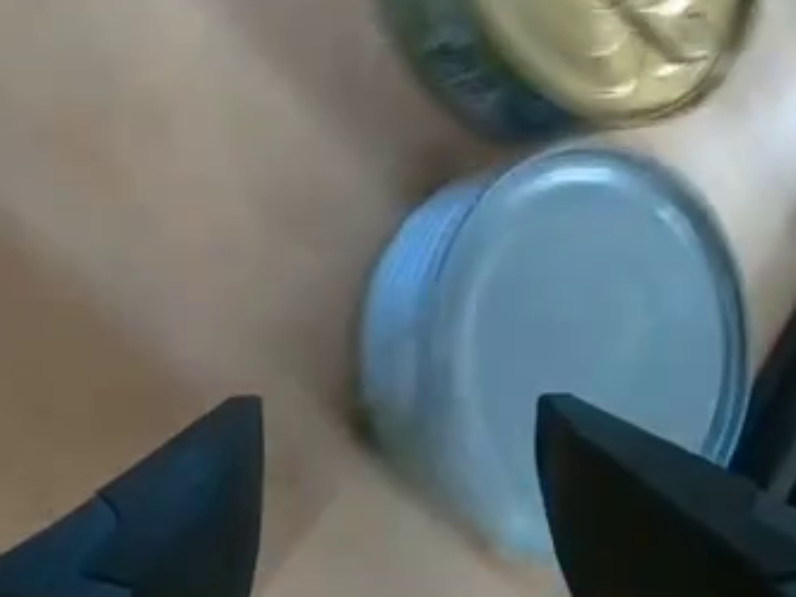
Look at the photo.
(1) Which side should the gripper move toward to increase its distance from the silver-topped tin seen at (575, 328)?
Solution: Left.
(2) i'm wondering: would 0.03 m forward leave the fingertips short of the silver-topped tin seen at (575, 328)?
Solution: Yes.
